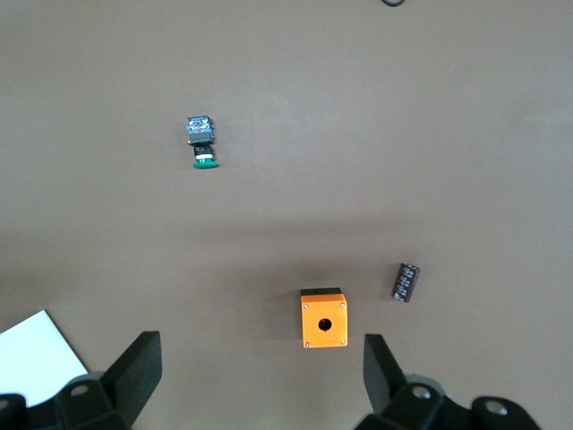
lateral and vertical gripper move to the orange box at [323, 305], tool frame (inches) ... 2.8 to the right / 5.0 down
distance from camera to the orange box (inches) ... 22.0
